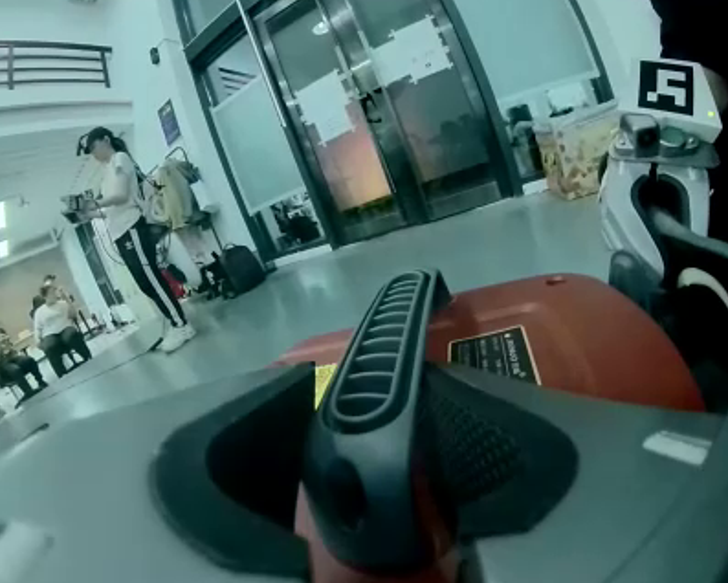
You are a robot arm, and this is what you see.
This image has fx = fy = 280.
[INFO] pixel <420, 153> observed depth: 2023 mm
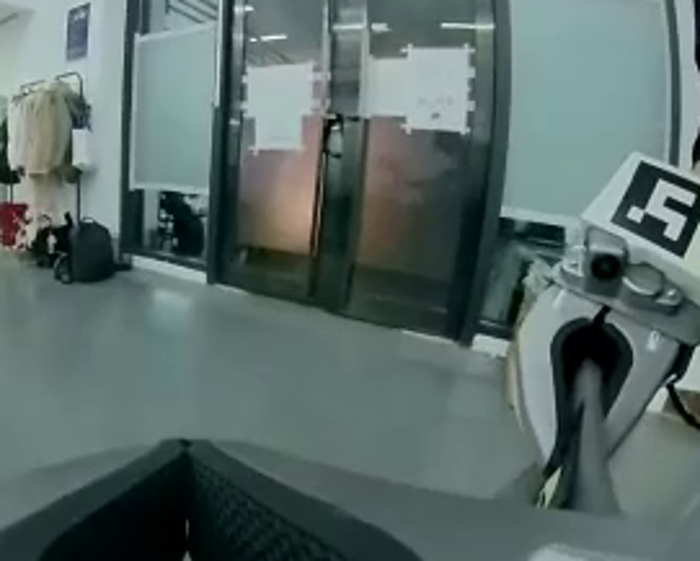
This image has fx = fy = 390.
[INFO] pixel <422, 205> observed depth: 2292 mm
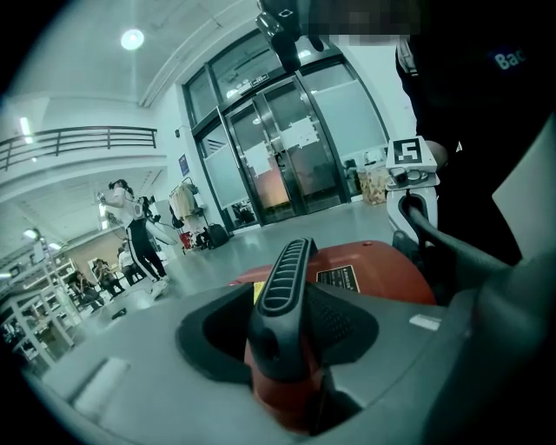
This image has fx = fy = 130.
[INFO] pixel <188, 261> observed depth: 2186 mm
